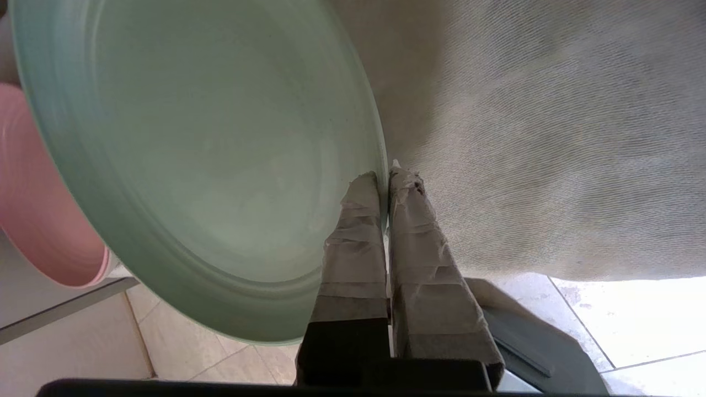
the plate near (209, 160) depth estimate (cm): 20
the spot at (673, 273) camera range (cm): 13
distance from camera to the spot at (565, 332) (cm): 58
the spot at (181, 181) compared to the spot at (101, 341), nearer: spot at (181, 181)
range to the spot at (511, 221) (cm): 15
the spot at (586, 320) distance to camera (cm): 56
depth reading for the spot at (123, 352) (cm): 152
